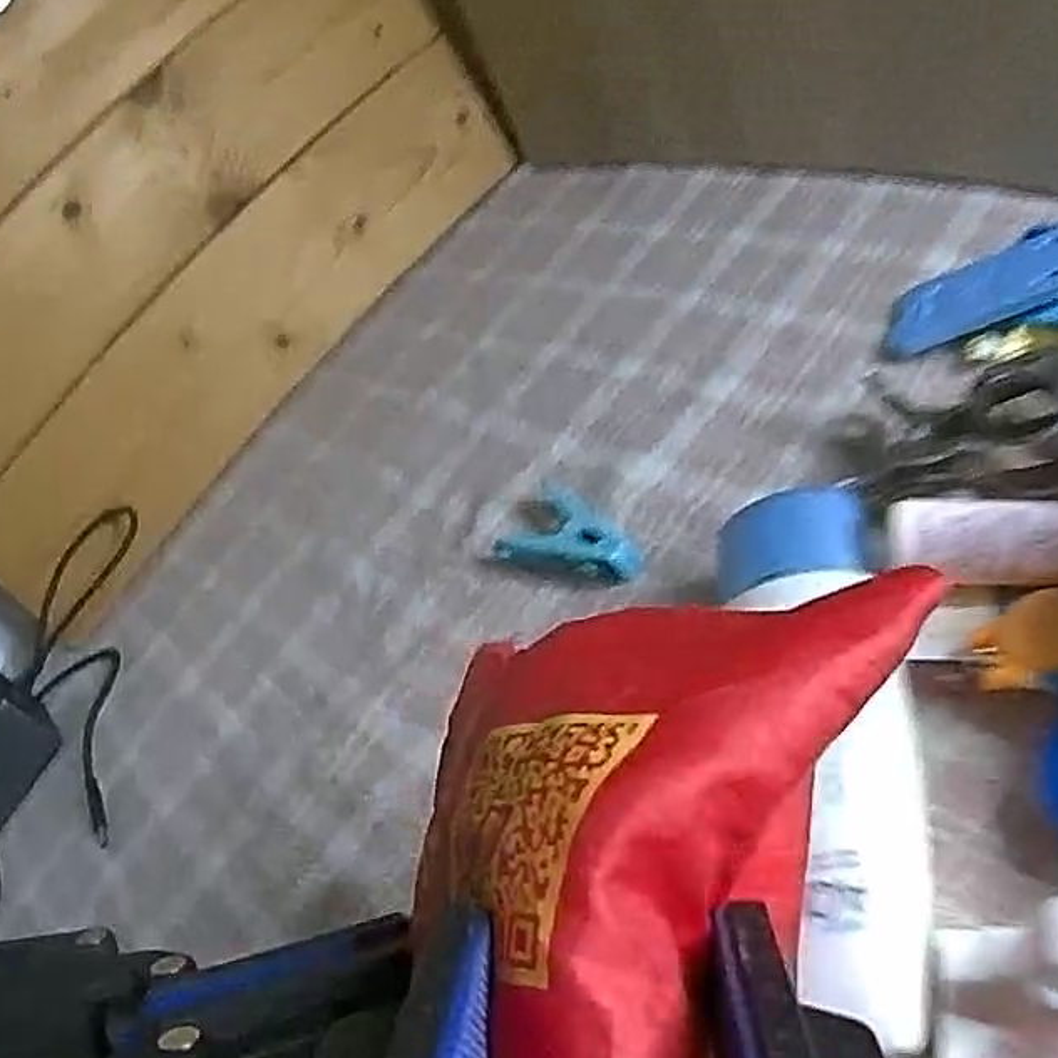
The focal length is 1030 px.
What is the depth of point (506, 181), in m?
0.54
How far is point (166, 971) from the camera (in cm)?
17.1
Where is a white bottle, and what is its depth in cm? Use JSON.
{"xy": [867, 836], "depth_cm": 21.0}
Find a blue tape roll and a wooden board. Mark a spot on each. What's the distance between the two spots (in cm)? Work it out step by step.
Blue tape roll: pixel (792, 534), depth ≈ 25.6 cm
Wooden board: pixel (131, 216), depth ≈ 44.7 cm
Gap in the image plane ≈ 34.4 cm
Depth gap = 44.7 - 25.6 = 19.1 cm
Total distance = √(gap in the image plane² + depth gap²) = √(34.4² + 19.1²) = 39.3 cm
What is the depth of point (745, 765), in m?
0.12
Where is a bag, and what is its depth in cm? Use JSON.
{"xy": [633, 819], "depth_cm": 11.2}
